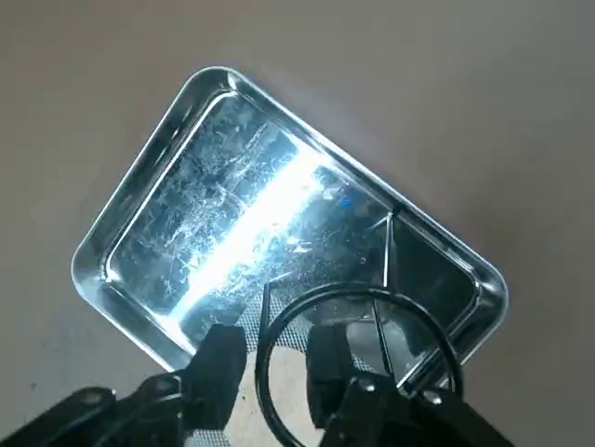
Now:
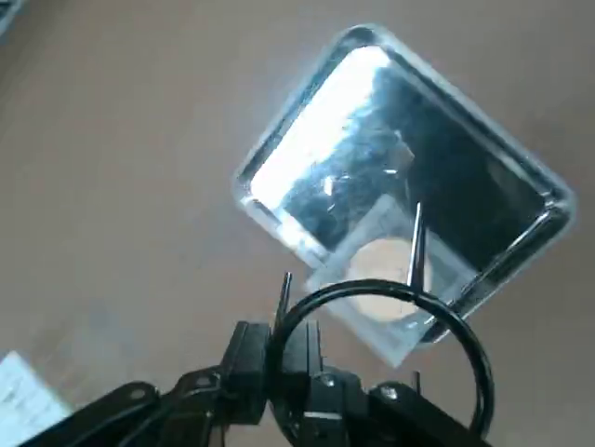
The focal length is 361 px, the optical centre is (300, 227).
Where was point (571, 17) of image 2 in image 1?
[454, 46]
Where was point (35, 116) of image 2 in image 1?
out of view
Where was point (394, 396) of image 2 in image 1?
on the gripper
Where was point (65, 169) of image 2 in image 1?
out of view
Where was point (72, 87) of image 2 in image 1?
out of view
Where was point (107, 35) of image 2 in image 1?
out of view
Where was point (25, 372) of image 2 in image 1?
out of view
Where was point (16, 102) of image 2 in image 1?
out of view
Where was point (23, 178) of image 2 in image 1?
out of view
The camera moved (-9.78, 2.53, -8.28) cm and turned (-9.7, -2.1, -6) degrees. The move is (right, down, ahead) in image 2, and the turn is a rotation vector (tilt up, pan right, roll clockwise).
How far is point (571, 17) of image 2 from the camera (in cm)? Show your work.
Match in image 1: (454, 46)
Lens distortion: small
Corrected for the turn = (454, 46) rotated by (9.7, 2.1, 6) degrees = (511, -22)
Disparity in x = 511 - 571 = -60 px
Pixels from centre = 511 - 300 = 211 px
Depth = (focal length * move right - pixels from centre * move ahead) / disparity = (361 * (-9.78) - 211 * (-8.28)) / (-60) = (-3530.58 - (-1747.08)) / (-60) = -1783.5 / (-60) = 29.7 cm
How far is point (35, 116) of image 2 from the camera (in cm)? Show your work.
Match in image 1: out of view, so can't triangulate
Estimated depth: about 41.8 cm
